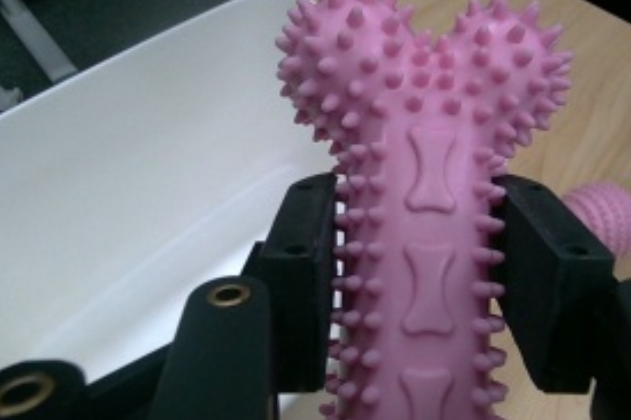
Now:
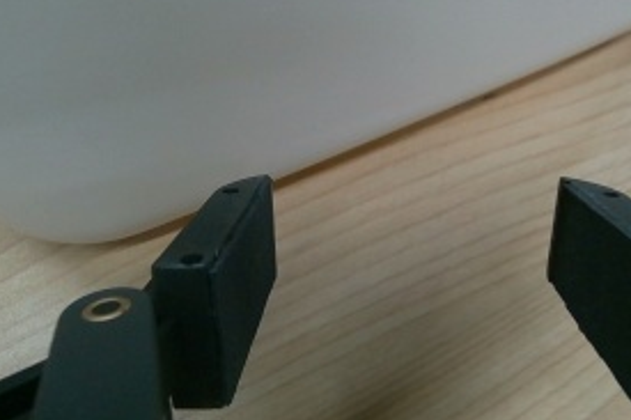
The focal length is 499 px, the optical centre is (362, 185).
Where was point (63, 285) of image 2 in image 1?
out of view
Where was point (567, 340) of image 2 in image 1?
out of view
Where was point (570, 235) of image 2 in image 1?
on the gripper
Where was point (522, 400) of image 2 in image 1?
out of view
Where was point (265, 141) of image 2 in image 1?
out of view
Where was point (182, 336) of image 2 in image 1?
on the gripper
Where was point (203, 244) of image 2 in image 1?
on the gripper
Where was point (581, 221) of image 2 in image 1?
on the gripper
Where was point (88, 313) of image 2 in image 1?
on the gripper
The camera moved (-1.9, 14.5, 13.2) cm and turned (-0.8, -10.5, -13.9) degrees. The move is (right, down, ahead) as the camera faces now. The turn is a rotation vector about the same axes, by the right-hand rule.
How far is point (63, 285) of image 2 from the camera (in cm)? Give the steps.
In image 1: out of view, so can't triangulate
Depth ~ 13.2 cm
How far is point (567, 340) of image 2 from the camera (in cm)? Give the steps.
In image 1: out of view, so can't triangulate
Depth ~ 12.8 cm
